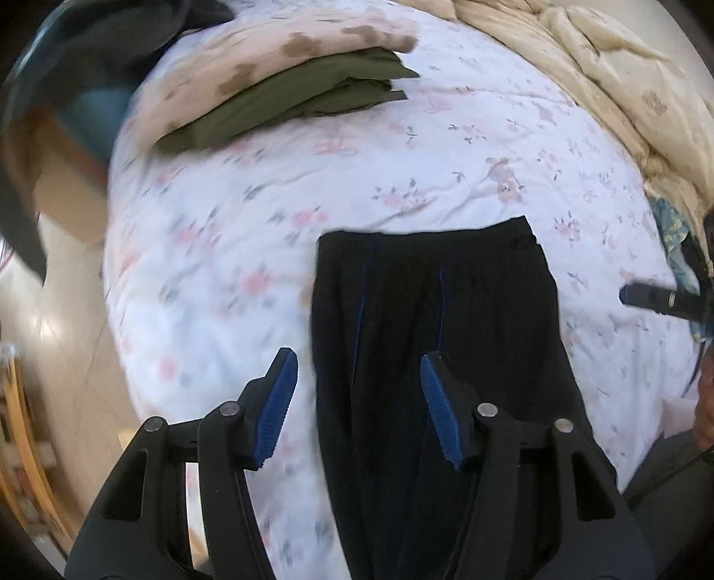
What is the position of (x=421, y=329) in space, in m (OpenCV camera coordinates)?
(0.047, 0.033, 0.201)

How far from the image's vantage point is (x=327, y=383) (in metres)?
0.190

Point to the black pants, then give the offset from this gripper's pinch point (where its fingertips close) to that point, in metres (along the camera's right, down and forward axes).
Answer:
(428, 321), offset (0.053, -0.008, 0.073)

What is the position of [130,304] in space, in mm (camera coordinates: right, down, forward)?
(-204, 17, 182)

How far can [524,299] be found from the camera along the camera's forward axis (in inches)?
8.14

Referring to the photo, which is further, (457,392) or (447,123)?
(447,123)

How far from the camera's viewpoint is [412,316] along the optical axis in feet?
0.666

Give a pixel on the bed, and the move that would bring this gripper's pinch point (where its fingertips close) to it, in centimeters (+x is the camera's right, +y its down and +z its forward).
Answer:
(469, 147), offset (13.9, -20.9, 16.4)

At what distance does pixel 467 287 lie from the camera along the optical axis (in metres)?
0.212

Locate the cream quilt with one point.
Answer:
(602, 58)

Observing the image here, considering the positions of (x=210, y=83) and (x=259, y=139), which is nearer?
(x=210, y=83)

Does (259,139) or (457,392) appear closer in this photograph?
(457,392)

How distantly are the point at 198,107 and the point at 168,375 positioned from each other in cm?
24.3

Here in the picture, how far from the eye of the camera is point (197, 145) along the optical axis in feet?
0.718

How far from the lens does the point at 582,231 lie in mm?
274

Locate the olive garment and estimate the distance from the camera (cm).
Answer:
(294, 103), 22.5 cm

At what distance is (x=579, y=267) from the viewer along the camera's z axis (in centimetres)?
26.0

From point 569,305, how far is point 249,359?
1.069 feet

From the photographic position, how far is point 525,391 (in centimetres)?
18.3

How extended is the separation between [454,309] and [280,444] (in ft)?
0.555

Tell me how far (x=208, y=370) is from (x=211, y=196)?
0.548 feet
